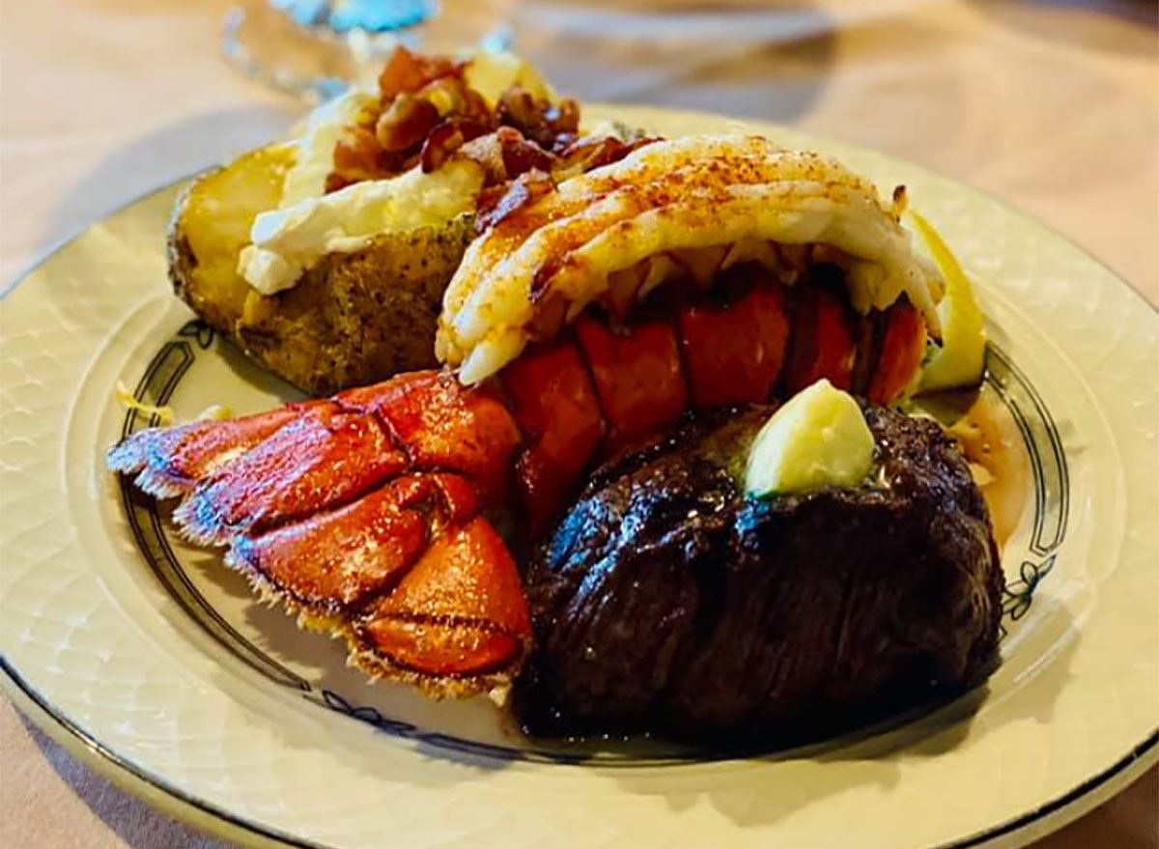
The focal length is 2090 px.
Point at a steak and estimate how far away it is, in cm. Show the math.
Position in the image: (760, 594)
Edges: (538, 629), (997, 552)
Apparent span = √((997 - 538)² + (629 - 552)²) = 465 px
True span ≈ 9.4 cm
Depth = focal length × true span / apparent span = 2090 × 9.4 / 465 = 42.2 cm
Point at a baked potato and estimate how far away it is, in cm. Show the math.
Position in the image: (325, 299)
Edges: (170, 230), (433, 332)
Apparent span = √((433 - 170)² + (332 - 230)²) = 282 px
True span ≈ 6.8 cm
Depth = focal length × true span / apparent span = 2090 × 6.8 / 282 = 50.4 cm
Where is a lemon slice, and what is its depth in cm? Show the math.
Position in the image: (952, 322)
Edges: (925, 219), (962, 384)
Apparent span = √((962 - 925)² + (384 - 219)²) = 169 px
True span ≈ 4.2 cm
Depth = focal length × true span / apparent span = 2090 × 4.2 / 169 = 51.9 cm
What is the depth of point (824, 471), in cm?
41.7
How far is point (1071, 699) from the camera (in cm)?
42.1
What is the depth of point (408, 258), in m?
0.492
